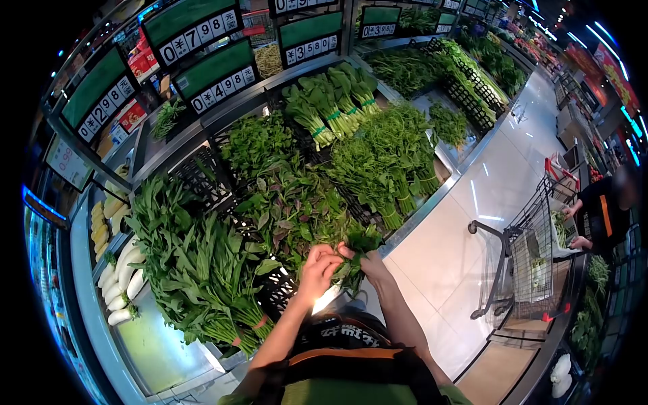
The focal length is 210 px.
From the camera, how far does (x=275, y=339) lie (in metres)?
0.332

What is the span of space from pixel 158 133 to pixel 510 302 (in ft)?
8.925

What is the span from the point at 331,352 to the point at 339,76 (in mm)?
787

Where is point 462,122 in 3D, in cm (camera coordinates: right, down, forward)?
(63.5, -40.9, 88.5)

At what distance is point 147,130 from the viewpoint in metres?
0.726

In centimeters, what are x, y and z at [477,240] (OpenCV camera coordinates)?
(118.7, 33.8, 147.9)

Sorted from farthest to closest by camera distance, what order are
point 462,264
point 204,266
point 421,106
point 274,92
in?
point 462,264, point 421,106, point 274,92, point 204,266

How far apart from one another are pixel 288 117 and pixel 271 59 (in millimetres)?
545

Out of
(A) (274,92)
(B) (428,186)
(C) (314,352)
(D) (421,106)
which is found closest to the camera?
(C) (314,352)

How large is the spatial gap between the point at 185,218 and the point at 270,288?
13.19 inches

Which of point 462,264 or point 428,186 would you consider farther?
point 462,264

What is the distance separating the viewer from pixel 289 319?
35.9 centimetres

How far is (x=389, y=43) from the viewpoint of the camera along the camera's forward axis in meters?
0.922

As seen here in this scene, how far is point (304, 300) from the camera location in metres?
0.376

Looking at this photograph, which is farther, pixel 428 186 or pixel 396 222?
pixel 428 186

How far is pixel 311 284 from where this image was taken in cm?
38.3

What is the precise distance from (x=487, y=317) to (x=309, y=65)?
7.153ft

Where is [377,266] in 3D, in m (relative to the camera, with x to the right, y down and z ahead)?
(0.079, 0.137, 0.421)

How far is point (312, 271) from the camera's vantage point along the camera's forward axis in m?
0.387

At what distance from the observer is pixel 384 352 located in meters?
0.252

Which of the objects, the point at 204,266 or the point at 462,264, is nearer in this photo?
the point at 204,266

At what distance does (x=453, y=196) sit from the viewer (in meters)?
1.513

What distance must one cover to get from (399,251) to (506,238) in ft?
2.549
